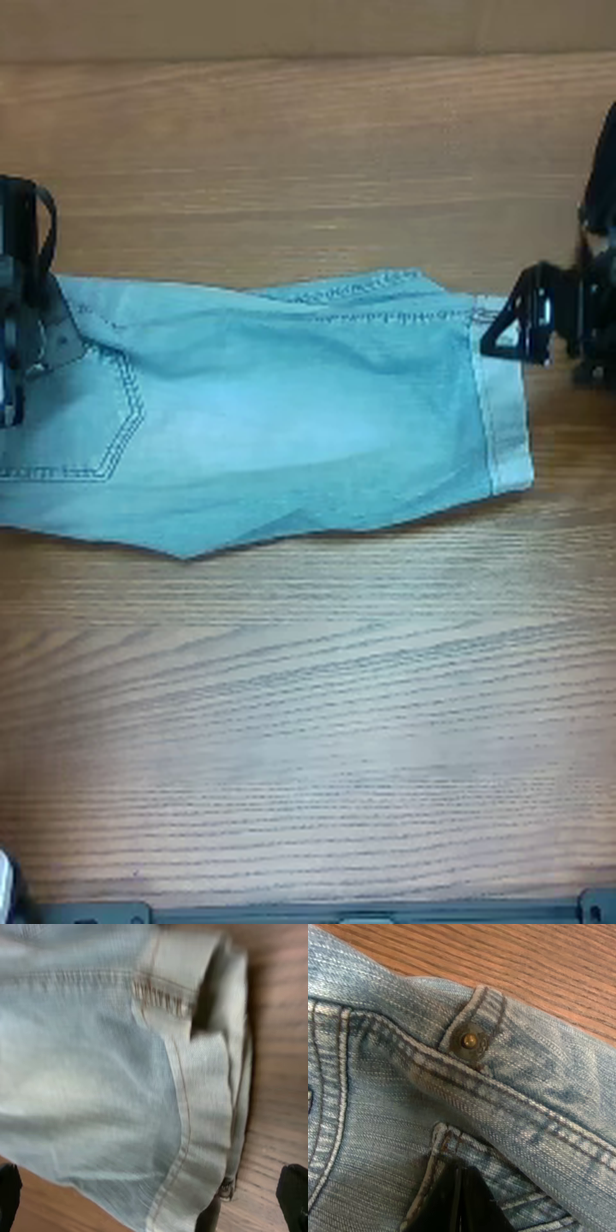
Query: Where does the hems at (206, 1121) sit, left or right, with respect to the gripper?
Result: right
Query: Compute the distance along the gripper's forward axis from the finger tips to the hems at (206, 1121). Give it in centimeters.
Result: 7.2
